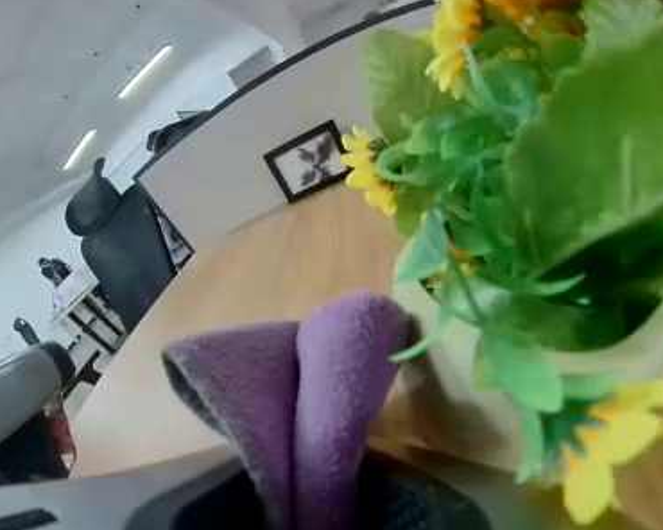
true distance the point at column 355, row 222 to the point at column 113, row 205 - 79.8 cm.
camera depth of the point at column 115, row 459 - 16.2 cm.
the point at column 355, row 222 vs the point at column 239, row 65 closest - The point at column 355, row 222.
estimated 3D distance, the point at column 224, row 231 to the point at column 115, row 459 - 53.8 cm.
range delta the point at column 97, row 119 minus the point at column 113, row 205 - 284.6 cm.
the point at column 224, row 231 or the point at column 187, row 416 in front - The point at column 187, row 416.
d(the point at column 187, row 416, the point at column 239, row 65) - 522.7 cm.
